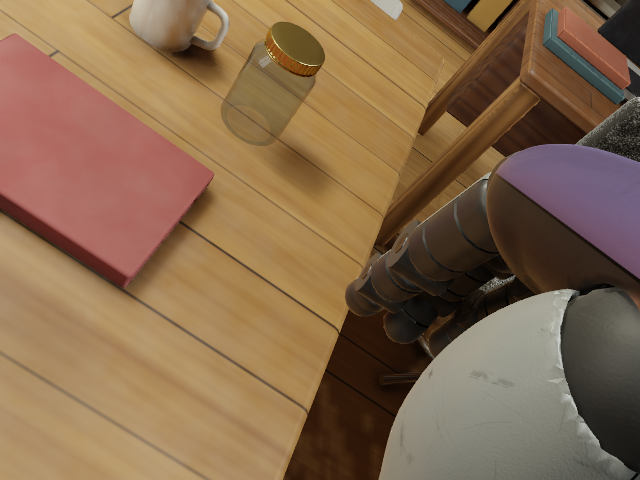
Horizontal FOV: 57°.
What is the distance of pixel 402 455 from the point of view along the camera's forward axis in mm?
141

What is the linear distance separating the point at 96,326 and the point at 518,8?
1.984 meters

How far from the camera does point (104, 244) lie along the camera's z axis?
21.39 inches

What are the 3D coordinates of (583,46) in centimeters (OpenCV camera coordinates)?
(70.2, -51.6, 156.2)

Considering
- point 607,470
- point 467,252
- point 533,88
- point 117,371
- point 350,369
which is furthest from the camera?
point 350,369

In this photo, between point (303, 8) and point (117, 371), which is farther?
point (303, 8)

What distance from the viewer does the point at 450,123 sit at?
268.4 cm

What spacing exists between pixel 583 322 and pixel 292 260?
1.882 ft

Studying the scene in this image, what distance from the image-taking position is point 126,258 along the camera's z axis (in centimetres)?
54.7

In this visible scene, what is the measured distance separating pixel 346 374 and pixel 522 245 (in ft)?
4.798

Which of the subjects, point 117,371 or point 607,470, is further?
point 117,371

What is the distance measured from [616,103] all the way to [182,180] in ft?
4.569

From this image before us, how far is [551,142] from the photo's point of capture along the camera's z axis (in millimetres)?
2181

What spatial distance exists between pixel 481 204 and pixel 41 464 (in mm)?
394

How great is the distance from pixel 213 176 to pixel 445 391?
56.3 cm

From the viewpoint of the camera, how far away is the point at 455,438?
12.8 centimetres

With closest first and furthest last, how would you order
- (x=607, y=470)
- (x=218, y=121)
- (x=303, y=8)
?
1. (x=607, y=470)
2. (x=218, y=121)
3. (x=303, y=8)

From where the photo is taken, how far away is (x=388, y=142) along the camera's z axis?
3.065 ft

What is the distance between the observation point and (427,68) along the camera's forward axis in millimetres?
1154

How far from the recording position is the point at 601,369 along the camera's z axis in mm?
114

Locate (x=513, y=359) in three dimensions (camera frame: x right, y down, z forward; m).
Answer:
(0.041, 0.025, 0.124)

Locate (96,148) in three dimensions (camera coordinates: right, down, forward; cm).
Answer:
(-22.9, -9.4, 59.9)

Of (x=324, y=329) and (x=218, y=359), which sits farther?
(x=324, y=329)
